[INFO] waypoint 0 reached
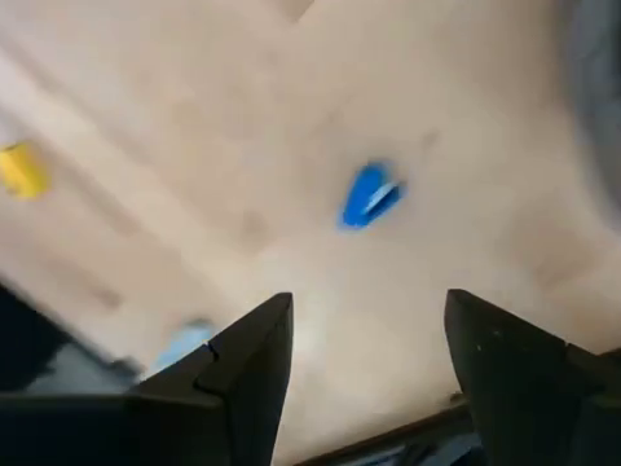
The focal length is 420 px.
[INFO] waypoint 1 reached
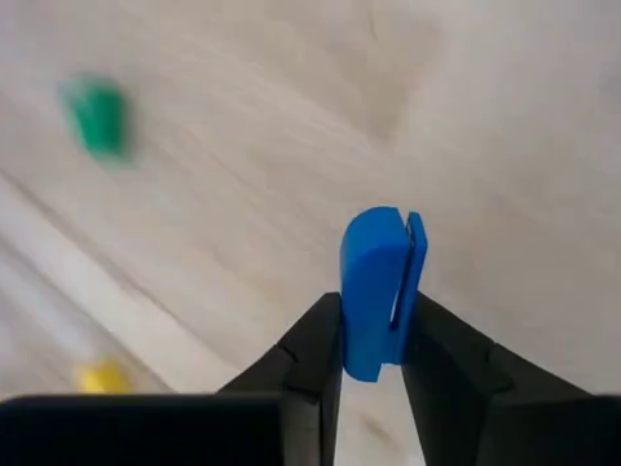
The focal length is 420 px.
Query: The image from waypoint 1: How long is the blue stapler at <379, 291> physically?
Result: 3.7 cm
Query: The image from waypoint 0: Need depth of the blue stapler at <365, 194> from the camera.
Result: 24.1 cm
